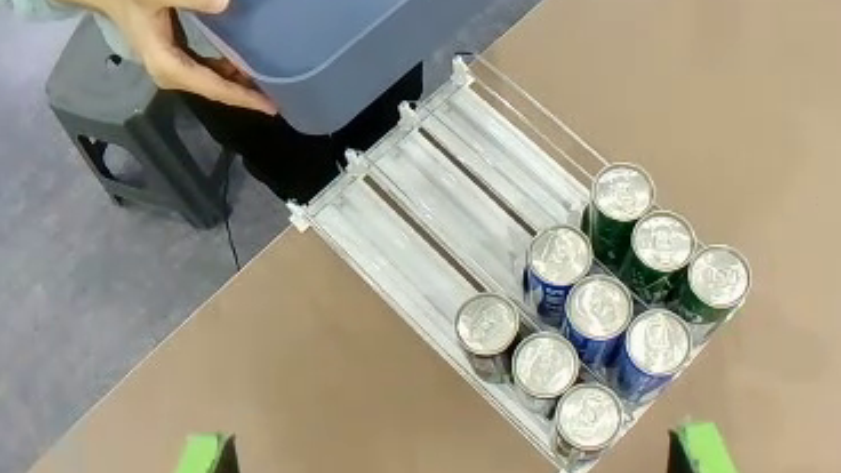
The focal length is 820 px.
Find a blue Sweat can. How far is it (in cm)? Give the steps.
Position in the image: (597, 309)
Opposite edges: (566, 308), (623, 331)
Apparent size = sqrt((623 - 566)^2 + (331 - 308)^2) = 61 px
Actual size: about 4.7 cm
Distance = focal length * actual size / apparent size = 820 * 4.7 / 61 = 63.2 cm
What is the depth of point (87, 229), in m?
1.824
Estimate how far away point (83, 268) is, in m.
1.785
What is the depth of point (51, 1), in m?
0.604
